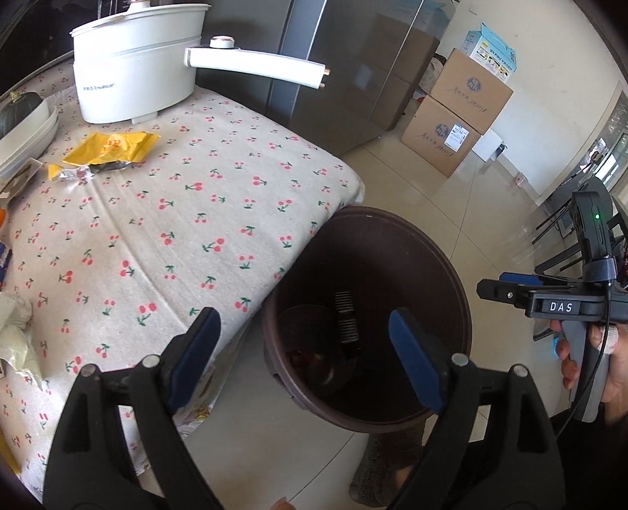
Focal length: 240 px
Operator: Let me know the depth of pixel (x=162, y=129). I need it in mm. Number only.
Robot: 252
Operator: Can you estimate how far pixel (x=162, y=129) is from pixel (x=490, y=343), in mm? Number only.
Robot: 995
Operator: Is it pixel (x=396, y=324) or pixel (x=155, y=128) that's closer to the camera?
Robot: pixel (x=396, y=324)
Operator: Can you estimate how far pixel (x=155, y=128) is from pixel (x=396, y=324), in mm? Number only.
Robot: 363
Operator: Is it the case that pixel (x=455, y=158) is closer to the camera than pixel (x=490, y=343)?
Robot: Nope
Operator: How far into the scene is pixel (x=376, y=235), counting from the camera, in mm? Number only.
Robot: 332
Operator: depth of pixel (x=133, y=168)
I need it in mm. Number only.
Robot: 204
